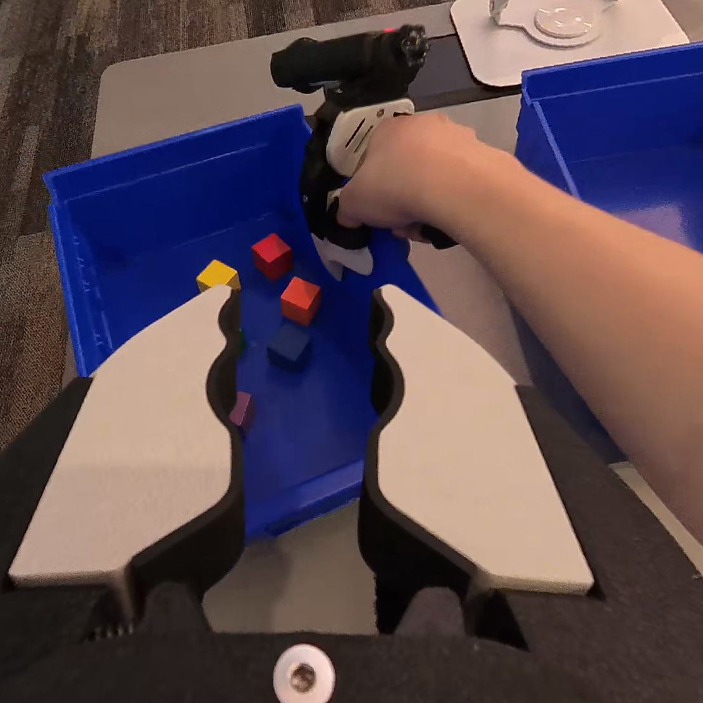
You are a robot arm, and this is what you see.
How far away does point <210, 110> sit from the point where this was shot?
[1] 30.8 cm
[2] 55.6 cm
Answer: 2
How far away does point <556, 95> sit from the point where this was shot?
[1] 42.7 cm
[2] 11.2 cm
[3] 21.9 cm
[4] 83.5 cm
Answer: 1
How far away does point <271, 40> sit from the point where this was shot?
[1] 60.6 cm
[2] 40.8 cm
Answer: 1
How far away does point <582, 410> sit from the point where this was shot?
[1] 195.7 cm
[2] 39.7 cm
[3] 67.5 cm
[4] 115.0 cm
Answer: 2
